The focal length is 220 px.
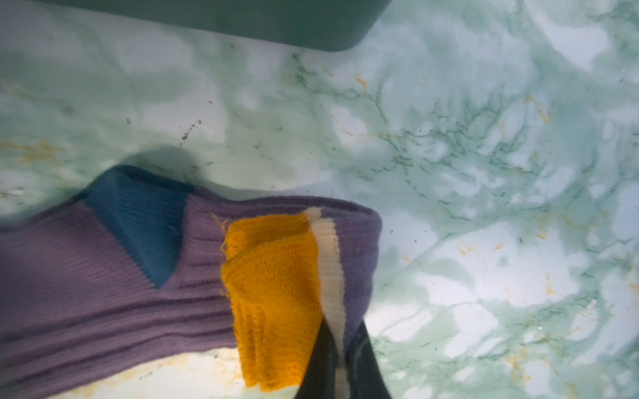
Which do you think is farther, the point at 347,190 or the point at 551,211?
the point at 551,211

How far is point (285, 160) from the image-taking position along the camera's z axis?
0.389 ft

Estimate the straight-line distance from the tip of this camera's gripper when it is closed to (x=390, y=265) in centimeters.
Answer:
5.6

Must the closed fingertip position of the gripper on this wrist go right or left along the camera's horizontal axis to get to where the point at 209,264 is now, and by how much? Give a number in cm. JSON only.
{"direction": "left", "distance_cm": 6.0}

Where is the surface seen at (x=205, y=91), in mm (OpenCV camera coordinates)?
(-64, -47, 107)

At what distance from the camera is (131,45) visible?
0.326 ft

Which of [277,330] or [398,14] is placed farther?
[398,14]

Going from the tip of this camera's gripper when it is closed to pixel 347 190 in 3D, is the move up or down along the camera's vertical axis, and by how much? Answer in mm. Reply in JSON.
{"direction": "up", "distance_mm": 52}

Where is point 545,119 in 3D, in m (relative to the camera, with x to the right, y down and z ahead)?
(0.143, -0.049, 0.153)

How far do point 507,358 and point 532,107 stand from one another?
172mm

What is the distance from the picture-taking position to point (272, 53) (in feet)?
0.37

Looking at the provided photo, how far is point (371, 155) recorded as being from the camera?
129 mm

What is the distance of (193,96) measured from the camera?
0.349 feet

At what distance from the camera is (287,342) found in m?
0.10

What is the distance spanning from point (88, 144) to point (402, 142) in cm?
15.4

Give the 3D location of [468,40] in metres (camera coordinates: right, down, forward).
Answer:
(0.079, -0.088, 0.135)

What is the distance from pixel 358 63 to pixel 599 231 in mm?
223

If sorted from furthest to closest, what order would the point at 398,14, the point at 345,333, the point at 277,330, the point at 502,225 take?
the point at 502,225, the point at 398,14, the point at 277,330, the point at 345,333

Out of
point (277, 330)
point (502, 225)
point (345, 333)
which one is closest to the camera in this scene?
point (345, 333)

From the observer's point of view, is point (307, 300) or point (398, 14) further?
point (398, 14)

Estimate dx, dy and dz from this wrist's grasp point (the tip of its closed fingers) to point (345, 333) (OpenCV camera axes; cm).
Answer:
(0.4, -0.8, -2.2)

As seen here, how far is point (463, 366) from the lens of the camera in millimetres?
158

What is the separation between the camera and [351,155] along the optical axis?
126mm

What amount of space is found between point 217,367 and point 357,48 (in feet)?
0.59

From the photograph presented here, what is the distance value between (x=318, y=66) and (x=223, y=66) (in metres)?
0.05

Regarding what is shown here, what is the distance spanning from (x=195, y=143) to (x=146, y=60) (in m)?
0.04

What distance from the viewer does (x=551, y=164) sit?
6.23 inches
